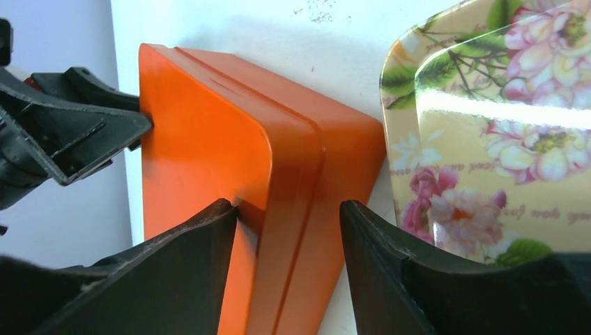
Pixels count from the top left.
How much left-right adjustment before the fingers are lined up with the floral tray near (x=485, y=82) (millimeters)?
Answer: right: 82 millimeters
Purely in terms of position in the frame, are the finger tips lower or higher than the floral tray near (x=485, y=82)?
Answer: lower
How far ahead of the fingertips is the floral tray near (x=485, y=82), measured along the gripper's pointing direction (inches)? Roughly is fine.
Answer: 1 inch
